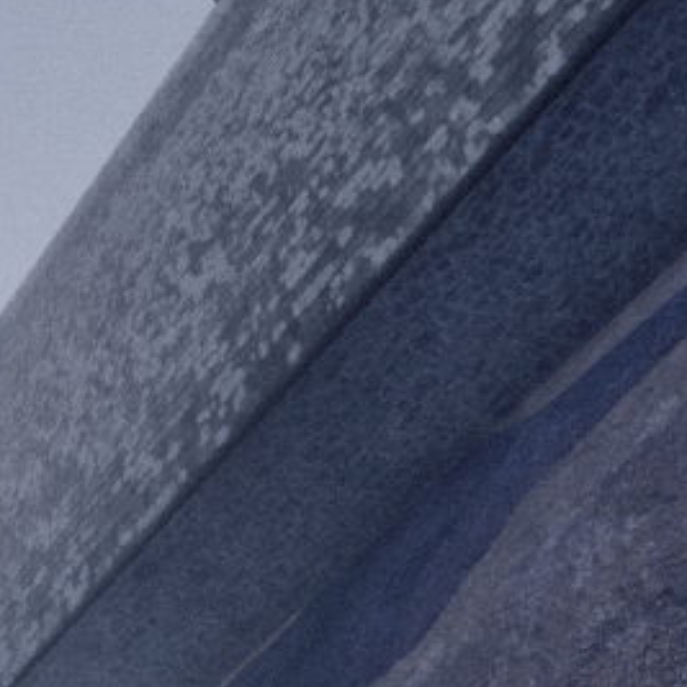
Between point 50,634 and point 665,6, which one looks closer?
point 665,6

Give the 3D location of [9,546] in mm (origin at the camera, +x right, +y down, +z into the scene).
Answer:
(-6674, 4189, 19025)

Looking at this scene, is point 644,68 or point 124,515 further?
point 124,515

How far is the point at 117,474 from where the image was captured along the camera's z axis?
16.3m

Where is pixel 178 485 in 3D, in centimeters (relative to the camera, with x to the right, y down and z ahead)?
(-257, 233, 1460)

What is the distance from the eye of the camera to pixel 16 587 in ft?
60.1

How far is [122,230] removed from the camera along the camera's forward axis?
19.0m

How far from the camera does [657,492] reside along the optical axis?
253 inches

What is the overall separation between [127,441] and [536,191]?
9.24 m

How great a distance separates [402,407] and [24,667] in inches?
376

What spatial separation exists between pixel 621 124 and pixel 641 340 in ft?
9.64

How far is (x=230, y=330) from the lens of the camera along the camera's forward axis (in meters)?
14.5

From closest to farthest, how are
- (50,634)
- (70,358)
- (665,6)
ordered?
(665,6) → (50,634) → (70,358)

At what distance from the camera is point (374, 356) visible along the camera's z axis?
498 inches

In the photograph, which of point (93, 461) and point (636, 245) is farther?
point (93, 461)

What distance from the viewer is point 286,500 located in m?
14.2

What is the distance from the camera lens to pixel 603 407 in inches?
353

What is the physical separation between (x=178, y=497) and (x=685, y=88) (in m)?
10.2

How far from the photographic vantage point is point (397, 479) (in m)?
13.4

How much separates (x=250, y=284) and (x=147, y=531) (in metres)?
4.57

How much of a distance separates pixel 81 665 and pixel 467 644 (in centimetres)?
1163

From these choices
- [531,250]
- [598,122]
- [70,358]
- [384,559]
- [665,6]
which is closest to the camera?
[665,6]

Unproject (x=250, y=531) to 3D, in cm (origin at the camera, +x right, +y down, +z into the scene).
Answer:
(-143, 316, 1466)
